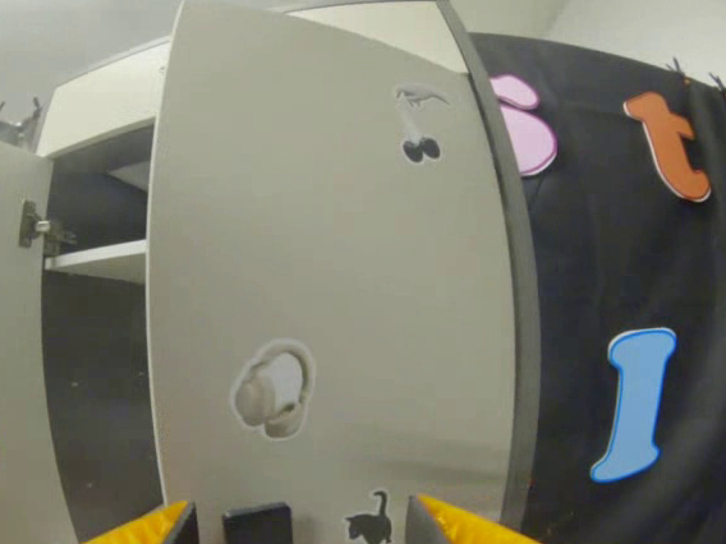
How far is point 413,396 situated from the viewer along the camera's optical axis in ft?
0.710

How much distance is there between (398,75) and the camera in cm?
27.0

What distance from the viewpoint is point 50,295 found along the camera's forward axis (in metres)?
0.402

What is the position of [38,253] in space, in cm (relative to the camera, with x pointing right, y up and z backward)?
(-38.1, 4.3, -38.4)

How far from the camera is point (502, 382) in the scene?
0.266 meters

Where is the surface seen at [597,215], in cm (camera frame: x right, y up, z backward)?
(38.4, 11.9, -59.5)

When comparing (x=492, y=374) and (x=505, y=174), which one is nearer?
(x=492, y=374)

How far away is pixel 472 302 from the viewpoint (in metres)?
0.259

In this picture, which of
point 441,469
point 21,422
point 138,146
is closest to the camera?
point 441,469

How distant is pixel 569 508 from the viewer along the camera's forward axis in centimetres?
55.1

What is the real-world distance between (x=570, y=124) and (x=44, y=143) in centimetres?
81.0

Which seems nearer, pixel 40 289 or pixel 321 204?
pixel 321 204

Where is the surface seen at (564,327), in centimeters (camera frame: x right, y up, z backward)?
(32.1, -8.5, -59.3)

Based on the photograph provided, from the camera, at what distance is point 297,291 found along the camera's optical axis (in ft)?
0.617

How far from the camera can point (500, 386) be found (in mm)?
263

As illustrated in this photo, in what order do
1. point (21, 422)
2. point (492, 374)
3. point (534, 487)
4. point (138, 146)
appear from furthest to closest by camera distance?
point (534, 487)
point (138, 146)
point (21, 422)
point (492, 374)

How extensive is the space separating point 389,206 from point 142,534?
214 mm

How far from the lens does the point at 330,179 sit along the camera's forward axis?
0.696 ft

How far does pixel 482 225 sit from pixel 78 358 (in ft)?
1.663

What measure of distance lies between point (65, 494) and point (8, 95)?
4.056 feet

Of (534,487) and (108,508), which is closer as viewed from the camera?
(108,508)

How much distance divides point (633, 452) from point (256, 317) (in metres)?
0.713

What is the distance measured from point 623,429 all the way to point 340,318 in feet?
2.073
